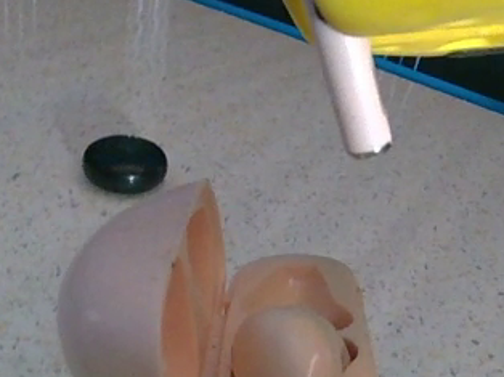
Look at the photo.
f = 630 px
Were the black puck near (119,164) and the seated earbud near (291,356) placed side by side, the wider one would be the black puck.
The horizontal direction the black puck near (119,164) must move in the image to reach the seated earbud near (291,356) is right.
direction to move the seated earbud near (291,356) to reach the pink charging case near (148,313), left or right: left
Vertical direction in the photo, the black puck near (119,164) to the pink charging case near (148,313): down.
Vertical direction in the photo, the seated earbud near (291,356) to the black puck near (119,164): up.
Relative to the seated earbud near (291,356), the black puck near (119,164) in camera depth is farther.
